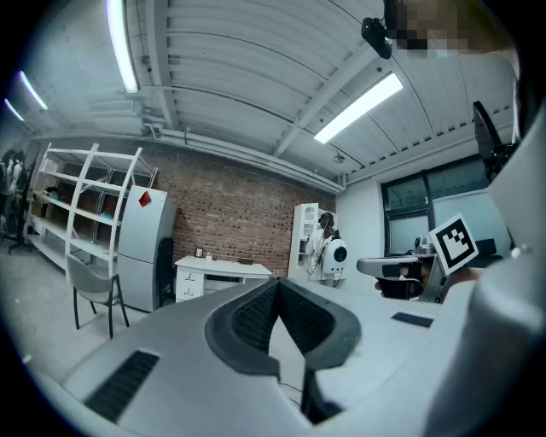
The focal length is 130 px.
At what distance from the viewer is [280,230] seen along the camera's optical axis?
2.427m

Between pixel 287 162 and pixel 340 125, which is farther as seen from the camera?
pixel 287 162

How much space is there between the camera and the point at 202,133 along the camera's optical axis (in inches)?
77.73

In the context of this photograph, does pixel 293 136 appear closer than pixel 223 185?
Yes

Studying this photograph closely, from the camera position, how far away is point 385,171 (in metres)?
2.010

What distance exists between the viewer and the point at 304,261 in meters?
2.260

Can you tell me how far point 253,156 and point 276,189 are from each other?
75.9 centimetres

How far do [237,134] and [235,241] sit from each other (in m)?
1.873

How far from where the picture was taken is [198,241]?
72.19 inches

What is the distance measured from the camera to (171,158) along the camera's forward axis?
5.815 feet

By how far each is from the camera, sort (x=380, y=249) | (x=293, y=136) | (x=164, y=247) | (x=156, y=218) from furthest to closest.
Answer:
(x=380, y=249), (x=293, y=136), (x=164, y=247), (x=156, y=218)

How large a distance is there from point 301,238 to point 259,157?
1.608 m

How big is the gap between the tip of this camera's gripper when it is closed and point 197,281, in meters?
1.682

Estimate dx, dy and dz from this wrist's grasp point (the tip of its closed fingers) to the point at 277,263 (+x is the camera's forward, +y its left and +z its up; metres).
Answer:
(2.206, -0.037, -0.826)

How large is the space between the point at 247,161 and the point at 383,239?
295.3 cm

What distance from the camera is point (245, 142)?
220.5 cm

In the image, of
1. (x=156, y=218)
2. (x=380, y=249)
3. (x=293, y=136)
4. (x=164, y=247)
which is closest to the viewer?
(x=156, y=218)

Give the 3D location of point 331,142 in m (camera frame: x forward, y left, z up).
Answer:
(1.942, -0.966, 1.263)

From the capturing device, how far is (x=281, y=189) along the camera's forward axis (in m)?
2.558

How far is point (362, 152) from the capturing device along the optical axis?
1.989 metres

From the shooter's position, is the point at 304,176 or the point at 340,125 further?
the point at 304,176

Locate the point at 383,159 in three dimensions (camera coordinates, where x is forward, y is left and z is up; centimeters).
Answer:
(197.5, -213.2, 112.7)

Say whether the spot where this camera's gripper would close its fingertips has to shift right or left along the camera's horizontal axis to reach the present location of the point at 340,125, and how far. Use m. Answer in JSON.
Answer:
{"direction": "right", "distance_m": 0.774}

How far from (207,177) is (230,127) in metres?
0.933

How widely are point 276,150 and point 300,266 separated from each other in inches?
81.68

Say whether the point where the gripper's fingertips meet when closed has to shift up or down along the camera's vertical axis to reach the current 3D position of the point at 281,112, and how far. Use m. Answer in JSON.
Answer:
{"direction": "up", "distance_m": 1.518}

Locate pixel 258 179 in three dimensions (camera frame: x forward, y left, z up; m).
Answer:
(2.375, 0.326, 0.694)
